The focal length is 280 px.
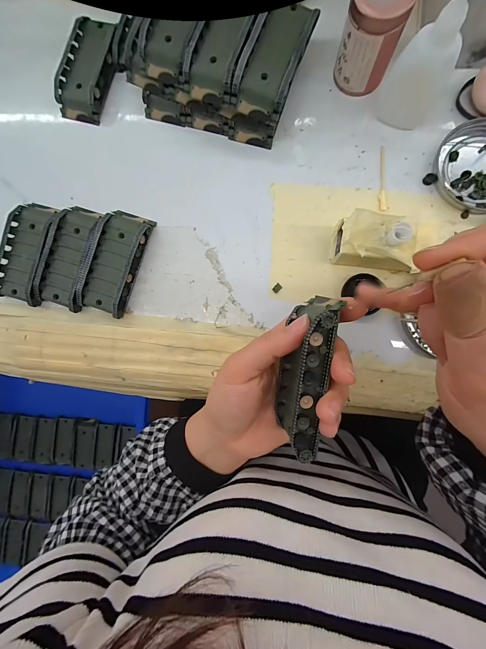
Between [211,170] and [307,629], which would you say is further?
[211,170]

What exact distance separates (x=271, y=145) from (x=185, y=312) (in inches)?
6.98

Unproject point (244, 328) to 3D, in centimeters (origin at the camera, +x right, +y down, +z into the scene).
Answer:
(0.2, 0.3, 25.7)

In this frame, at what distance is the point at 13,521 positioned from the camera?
1.889 feet

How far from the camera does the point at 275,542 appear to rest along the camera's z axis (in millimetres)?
171

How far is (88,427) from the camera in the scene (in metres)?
0.56

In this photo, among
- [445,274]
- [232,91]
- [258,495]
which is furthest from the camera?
[232,91]

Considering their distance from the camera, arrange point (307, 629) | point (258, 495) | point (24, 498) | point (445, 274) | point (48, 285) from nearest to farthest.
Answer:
1. point (445, 274)
2. point (307, 629)
3. point (258, 495)
4. point (48, 285)
5. point (24, 498)

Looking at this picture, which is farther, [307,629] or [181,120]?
[181,120]

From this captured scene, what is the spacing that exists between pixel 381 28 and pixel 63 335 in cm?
35.7

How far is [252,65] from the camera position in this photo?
0.23 m

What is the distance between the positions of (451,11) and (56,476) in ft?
2.72

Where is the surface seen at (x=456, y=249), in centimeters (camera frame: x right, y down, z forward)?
(8.6, -3.0, 11.2)

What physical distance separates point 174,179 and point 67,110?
13.0 cm

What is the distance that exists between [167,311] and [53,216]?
0.467 ft

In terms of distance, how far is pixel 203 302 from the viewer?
26.2 cm

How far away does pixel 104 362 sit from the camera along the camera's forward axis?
0.867 feet

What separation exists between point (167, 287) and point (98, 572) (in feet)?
0.73

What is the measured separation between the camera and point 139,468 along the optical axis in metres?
0.24

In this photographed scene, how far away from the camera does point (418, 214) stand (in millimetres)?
217

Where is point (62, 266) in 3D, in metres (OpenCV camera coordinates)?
(-0.173, -0.056, 0.266)

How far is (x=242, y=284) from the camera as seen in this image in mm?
259
